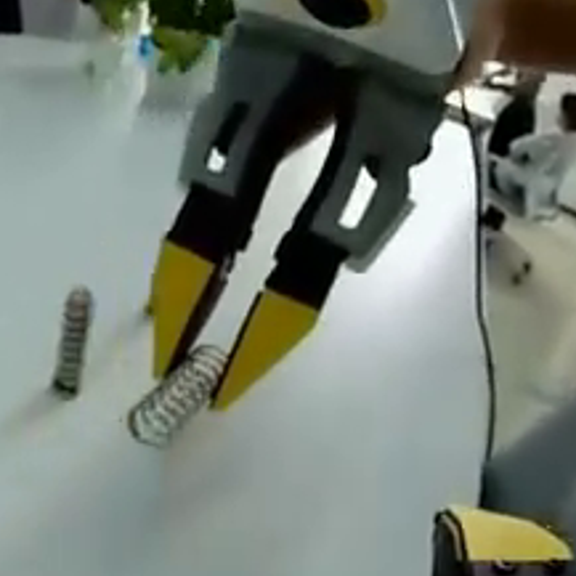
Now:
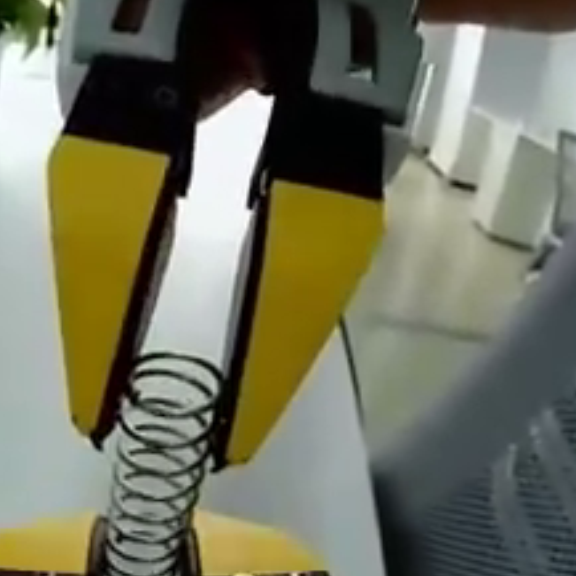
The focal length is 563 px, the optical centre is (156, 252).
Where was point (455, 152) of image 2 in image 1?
out of view
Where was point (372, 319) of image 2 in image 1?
[521, 389]
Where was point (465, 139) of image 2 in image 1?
out of view
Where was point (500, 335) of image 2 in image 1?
out of view
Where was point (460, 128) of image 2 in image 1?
out of view
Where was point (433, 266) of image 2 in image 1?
out of view
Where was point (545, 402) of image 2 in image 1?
out of view
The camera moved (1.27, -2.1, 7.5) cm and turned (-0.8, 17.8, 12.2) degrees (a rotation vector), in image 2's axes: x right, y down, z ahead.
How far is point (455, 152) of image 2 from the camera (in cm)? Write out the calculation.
Same point in image 1: out of view, so can't triangulate
Estimated depth: about 437.7 cm
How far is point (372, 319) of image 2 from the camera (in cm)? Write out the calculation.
Same point in image 1: (521, 389)
Lens distortion: too large to triangulate
Estimated depth: about 226.4 cm
